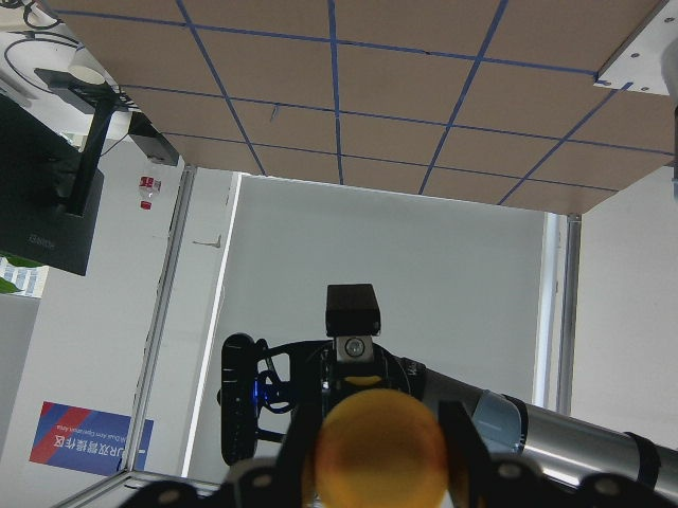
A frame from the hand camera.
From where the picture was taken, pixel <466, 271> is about 218.8 cm away.
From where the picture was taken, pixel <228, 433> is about 35.8 cm away.
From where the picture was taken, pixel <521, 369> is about 211.3 cm away.
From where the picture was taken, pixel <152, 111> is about 115.8 cm away.
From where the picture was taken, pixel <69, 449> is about 215.7 cm away.
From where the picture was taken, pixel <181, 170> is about 158.8 cm away.
